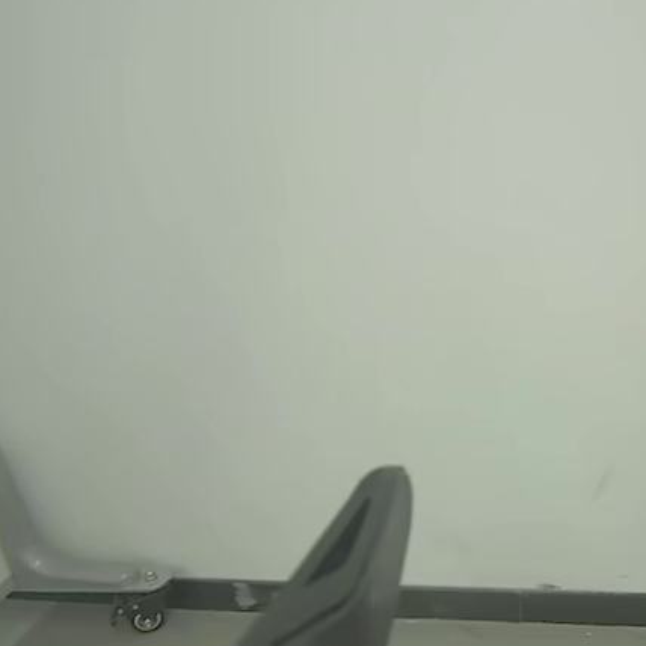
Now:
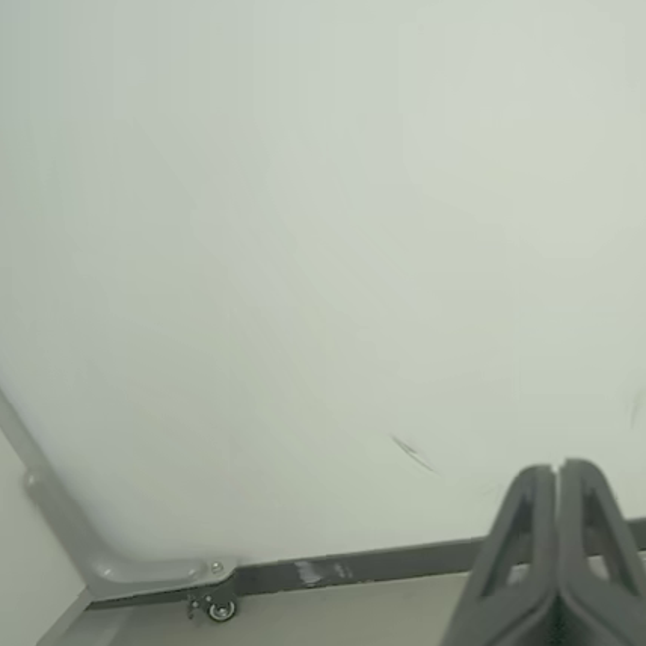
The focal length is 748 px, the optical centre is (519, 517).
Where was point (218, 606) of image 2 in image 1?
[144, 615]
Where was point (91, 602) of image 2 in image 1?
[12, 592]
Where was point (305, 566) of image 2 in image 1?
[243, 588]
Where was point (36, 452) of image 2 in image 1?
out of view
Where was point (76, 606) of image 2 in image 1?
out of view
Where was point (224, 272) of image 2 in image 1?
[214, 286]
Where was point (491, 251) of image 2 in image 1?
[483, 313]
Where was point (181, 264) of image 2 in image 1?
[173, 272]
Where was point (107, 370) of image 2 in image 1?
[76, 361]
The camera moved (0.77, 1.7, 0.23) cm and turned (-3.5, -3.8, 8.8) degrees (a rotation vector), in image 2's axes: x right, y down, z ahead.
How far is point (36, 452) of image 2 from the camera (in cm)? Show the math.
Match in image 1: out of view, so can't triangulate
Depth by eye ≈ 103.3 cm
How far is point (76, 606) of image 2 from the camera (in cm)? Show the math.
Match in image 1: out of view, so can't triangulate
Depth by eye ≈ 107.4 cm
